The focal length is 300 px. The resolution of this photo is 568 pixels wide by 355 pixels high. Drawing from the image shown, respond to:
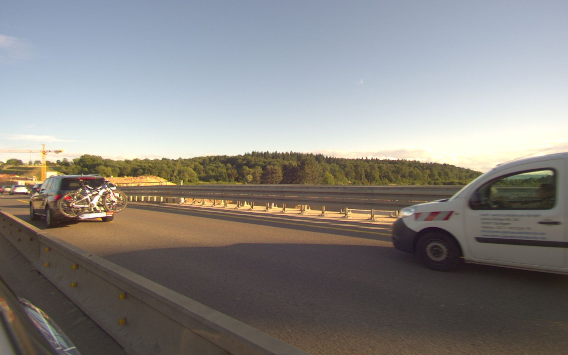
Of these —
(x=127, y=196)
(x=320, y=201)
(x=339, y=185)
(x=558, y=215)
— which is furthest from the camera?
(x=339, y=185)

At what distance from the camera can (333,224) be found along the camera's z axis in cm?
977

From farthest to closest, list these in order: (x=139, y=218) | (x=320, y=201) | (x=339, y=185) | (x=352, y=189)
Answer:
(x=339, y=185)
(x=320, y=201)
(x=352, y=189)
(x=139, y=218)

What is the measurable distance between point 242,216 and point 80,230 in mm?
5809

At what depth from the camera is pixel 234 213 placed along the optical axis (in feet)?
43.7

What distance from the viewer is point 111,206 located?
8.18 meters

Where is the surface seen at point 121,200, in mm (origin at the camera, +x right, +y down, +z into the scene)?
(-4724, 694, 8834)

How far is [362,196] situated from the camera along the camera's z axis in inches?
393

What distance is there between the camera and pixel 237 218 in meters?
11.5

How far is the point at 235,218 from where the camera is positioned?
11675mm

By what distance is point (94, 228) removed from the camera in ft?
30.8

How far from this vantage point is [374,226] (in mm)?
9062

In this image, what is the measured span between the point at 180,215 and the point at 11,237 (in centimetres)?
603

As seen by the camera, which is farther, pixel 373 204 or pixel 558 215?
pixel 373 204

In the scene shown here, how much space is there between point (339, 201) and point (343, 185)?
148 cm

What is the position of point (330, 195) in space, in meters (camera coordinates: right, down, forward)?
(1.85, 0.69, 10.79)

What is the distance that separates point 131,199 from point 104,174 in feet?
4.45

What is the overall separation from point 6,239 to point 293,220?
26.9 feet

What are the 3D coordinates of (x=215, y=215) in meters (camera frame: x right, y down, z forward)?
(-2.75, 1.63, 12.60)

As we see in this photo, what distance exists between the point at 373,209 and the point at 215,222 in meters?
5.57

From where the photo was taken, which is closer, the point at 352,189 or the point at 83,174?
the point at 83,174

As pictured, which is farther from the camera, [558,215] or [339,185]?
[339,185]

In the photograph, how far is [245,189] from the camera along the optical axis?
13.8 m
